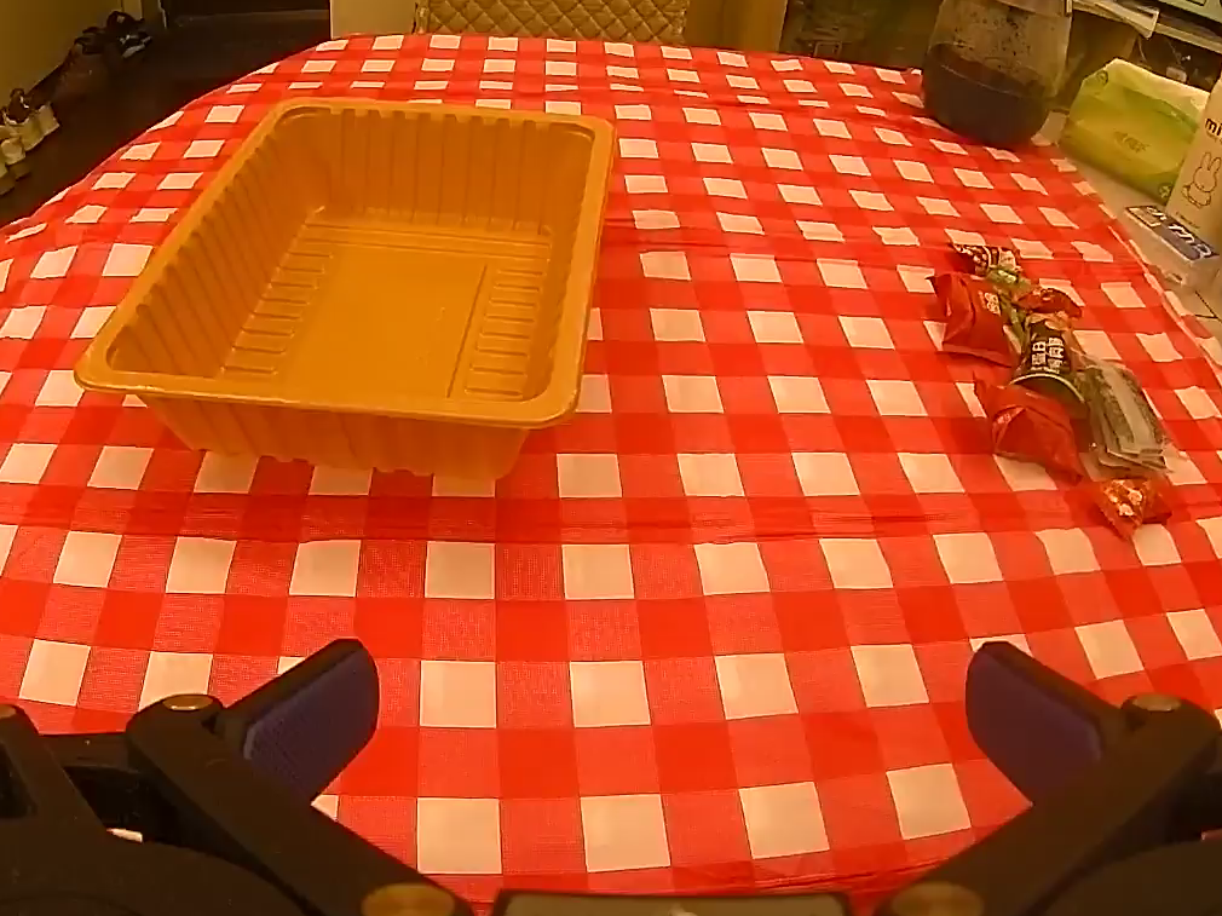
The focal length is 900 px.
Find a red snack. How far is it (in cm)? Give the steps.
Pixel: (975, 310)
Edges: (970, 278), (980, 358)
Size in pixels = √((980 − 970)² + (358 − 278)²) = 81 px
Actual size ≈ 4.7 cm
Distance = focal length × actual size ÷ size in pixels = 900 × 4.7 ÷ 81 = 52.2 cm
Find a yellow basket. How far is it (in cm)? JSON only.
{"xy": [378, 283], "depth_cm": 48.1}
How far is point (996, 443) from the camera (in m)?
0.432
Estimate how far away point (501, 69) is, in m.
0.737
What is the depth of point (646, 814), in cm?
28.4
